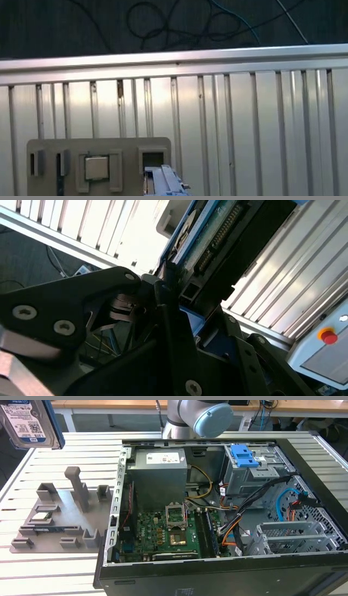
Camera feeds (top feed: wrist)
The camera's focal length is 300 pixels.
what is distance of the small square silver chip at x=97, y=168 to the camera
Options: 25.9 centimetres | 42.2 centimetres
42.2 centimetres
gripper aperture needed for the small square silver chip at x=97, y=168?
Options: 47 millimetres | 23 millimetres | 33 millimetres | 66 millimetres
33 millimetres
